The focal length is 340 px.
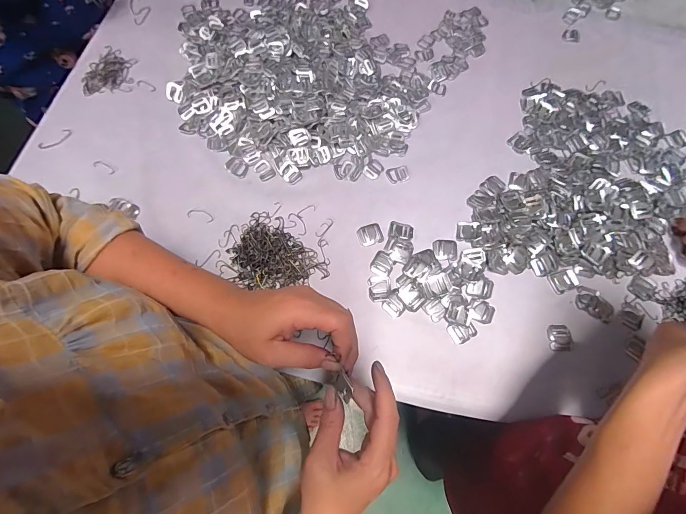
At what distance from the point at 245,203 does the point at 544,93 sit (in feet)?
1.758

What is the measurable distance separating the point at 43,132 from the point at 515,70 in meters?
0.778

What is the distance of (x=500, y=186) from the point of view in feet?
1.741

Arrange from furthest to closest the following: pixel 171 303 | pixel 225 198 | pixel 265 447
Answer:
pixel 225 198 → pixel 265 447 → pixel 171 303

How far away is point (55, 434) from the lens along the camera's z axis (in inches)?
6.76

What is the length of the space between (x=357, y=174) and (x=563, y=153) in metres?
0.335

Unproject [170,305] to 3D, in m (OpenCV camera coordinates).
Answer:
(-0.146, 0.042, 0.290)

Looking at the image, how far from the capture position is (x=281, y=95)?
1.719ft

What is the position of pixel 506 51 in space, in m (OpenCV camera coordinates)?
(0.296, -0.370, 0.624)

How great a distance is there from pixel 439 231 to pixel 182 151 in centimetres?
41.5

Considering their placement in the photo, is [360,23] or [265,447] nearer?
[265,447]

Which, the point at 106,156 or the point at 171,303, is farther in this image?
the point at 106,156

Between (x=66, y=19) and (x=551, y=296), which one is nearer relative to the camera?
(x=551, y=296)

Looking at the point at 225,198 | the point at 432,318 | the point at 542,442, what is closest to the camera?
the point at 542,442

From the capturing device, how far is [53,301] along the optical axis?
0.209 metres

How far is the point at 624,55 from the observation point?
624 millimetres

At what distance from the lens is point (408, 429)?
3.363 ft

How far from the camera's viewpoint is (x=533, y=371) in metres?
0.438

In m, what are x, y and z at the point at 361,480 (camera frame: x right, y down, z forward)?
(0.014, 0.164, 0.244)

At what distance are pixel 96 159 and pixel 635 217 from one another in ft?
2.678

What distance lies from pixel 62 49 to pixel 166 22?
0.973ft

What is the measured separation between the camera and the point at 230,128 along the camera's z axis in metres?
0.541

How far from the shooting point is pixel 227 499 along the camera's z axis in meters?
0.224
